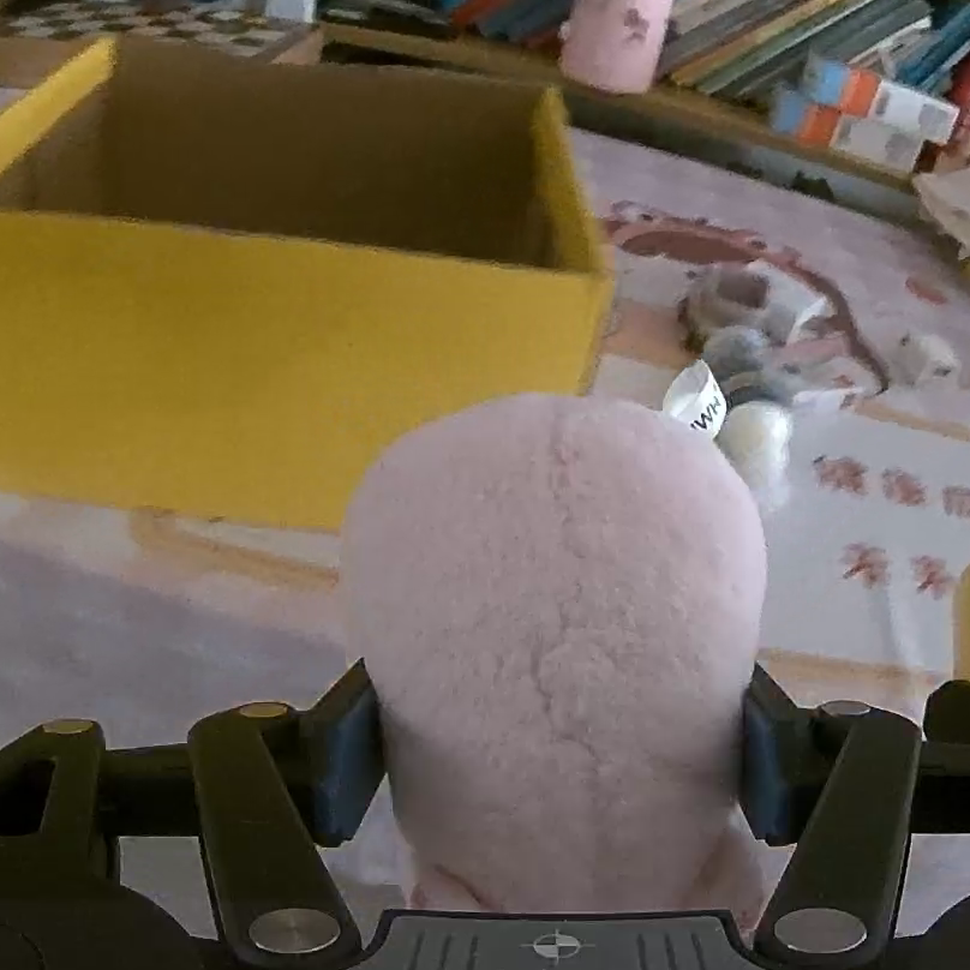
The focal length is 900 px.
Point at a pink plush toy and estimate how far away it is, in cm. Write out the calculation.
Location: (554, 568)
Endpoints: (365, 660), (751, 661)
Span in the image = √((751 − 365)² + (661 − 660)²) = 386 px
Physical span ≈ 5.2 cm
Distance = focal length × physical span / span in the image = 900 × 5.2 / 386 = 12.1 cm
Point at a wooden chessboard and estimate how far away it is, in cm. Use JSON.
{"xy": [27, 48], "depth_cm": 58.6}
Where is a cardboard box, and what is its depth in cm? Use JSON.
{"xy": [193, 281], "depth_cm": 25.3}
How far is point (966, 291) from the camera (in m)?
0.700
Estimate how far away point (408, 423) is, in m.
0.295
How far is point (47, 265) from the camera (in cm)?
24.3
